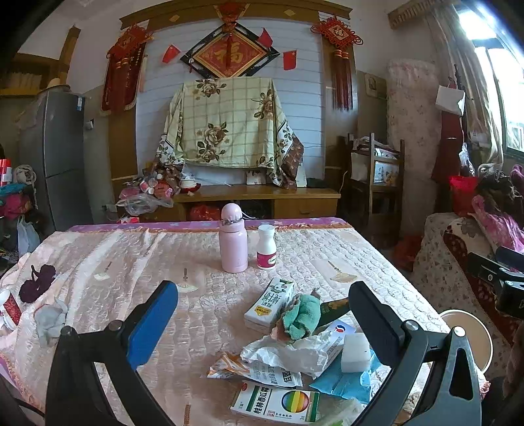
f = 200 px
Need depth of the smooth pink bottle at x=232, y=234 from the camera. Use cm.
45
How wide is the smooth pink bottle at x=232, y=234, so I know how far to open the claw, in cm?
6
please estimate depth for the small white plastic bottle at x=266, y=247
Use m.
0.48
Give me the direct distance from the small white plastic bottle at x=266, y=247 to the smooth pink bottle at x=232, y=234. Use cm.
9
